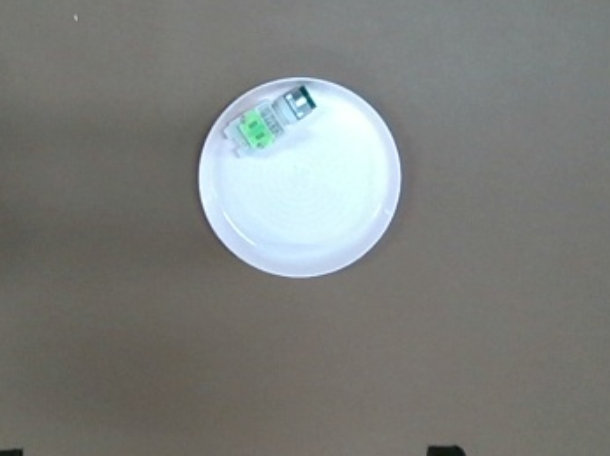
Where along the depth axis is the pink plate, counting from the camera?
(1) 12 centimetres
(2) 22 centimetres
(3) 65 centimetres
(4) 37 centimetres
3
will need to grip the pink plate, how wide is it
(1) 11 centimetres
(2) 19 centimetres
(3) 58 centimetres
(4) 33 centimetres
2
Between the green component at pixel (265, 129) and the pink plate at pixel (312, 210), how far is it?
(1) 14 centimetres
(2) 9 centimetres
2
